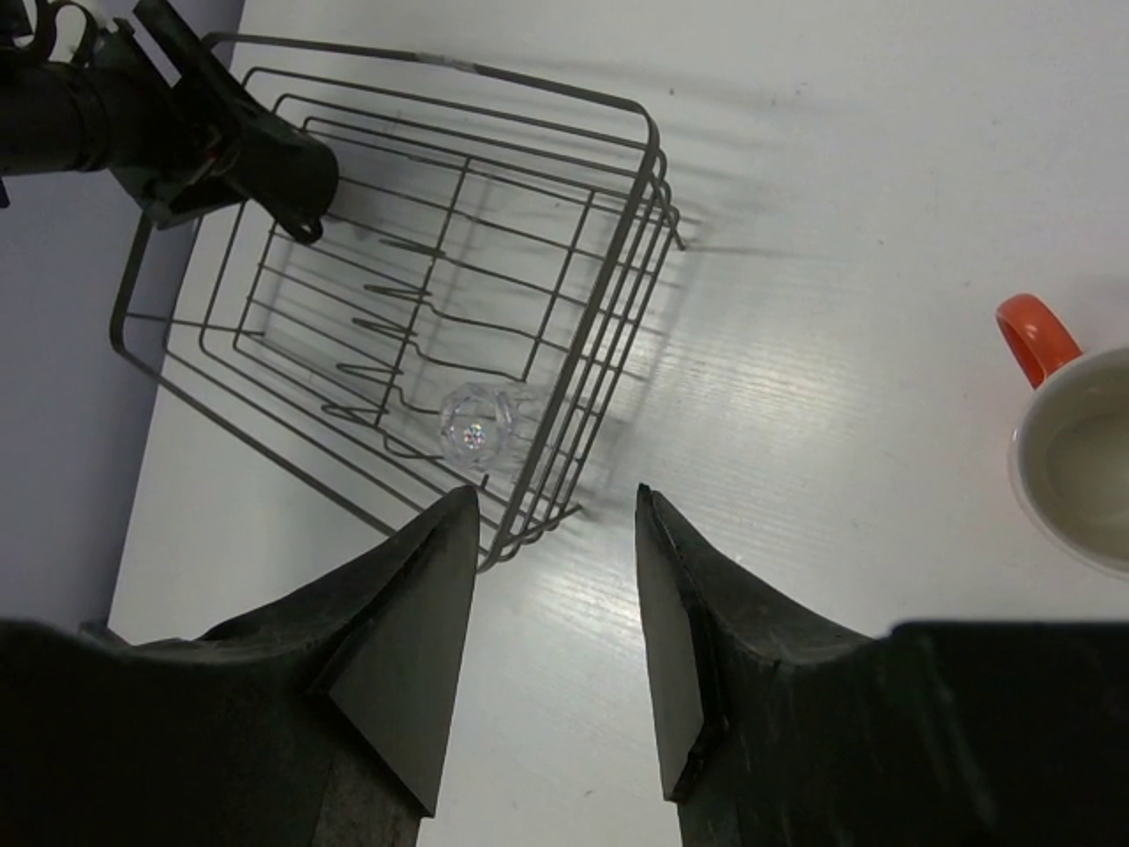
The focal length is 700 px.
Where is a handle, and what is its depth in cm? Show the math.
Location: (1036, 336)
Edge pixels: (1010, 298), (1058, 370)
Size in pixels = sqrt((1058 - 1010)^2 + (370 - 298)^2) = 87 px
Physical size: about 3.4 cm
Depth = focal length * physical size / size in pixels = 700 * 3.4 / 87 = 27.4 cm
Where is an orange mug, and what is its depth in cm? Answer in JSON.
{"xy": [1071, 433], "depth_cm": 31.9}
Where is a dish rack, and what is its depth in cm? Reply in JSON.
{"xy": [496, 246], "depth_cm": 49.8}
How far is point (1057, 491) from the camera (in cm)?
32.0
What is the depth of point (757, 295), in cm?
40.3
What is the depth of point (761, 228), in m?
0.41
